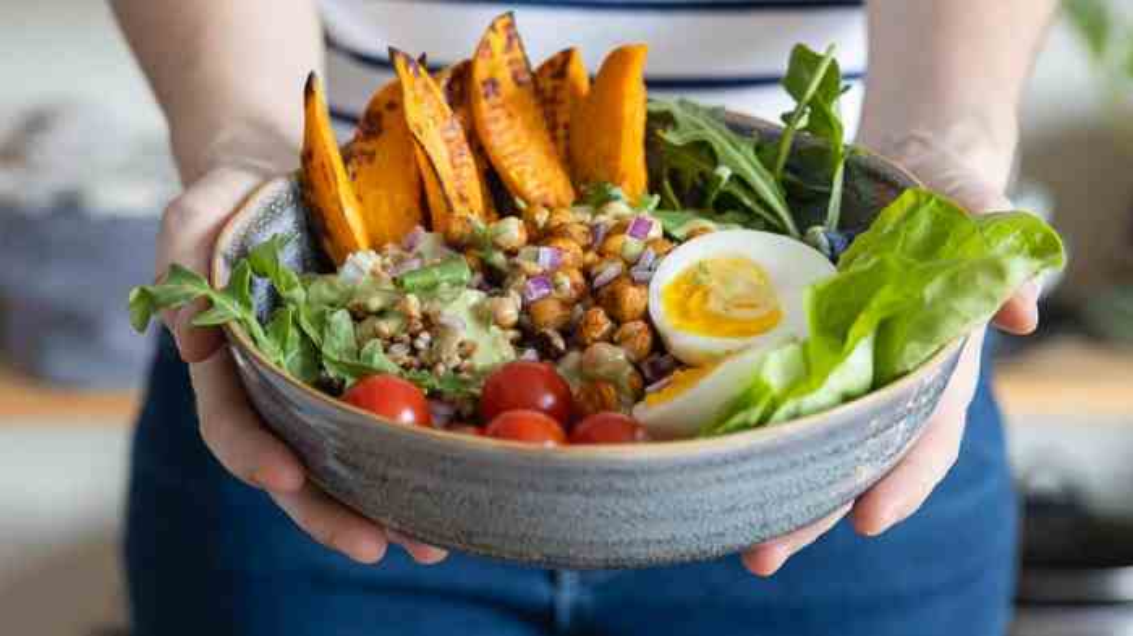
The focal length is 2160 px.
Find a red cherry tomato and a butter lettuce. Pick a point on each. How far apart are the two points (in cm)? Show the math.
Red cherry tomato: pixel (390, 400), depth ≈ 60.0 cm
Butter lettuce: pixel (895, 303), depth ≈ 60.0 cm
Gap in the image plane ≈ 14.3 cm
Depth gap = 60.0 - 60.0 = 0.0 cm
Total distance = √(gap in the image plane² + depth gap²) = √(14.3² + 0.0²) = 14.3 cm
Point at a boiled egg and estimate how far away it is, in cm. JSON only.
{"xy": [734, 293], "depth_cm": 67.8}
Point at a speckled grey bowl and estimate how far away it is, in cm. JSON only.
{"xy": [581, 481], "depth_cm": 57.2}
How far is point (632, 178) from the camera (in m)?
0.752
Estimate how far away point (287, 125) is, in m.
0.795
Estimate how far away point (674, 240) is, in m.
0.719
